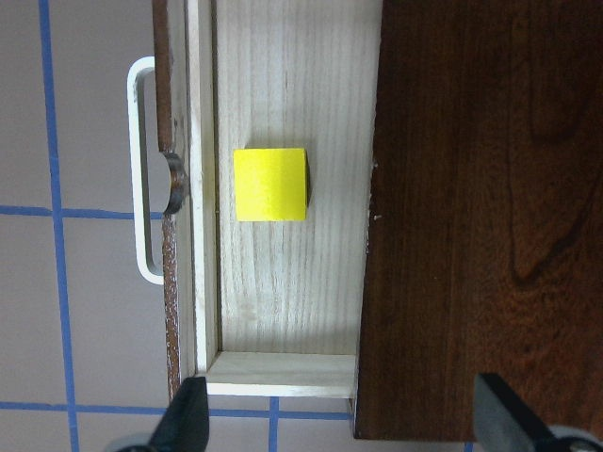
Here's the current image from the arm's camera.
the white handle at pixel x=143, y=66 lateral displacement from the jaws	0.124 metres to the left
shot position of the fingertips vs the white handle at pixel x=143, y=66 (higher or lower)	lower
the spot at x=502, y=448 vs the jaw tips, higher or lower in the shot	lower
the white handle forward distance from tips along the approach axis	0.156 metres
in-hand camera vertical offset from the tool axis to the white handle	0.151 metres up
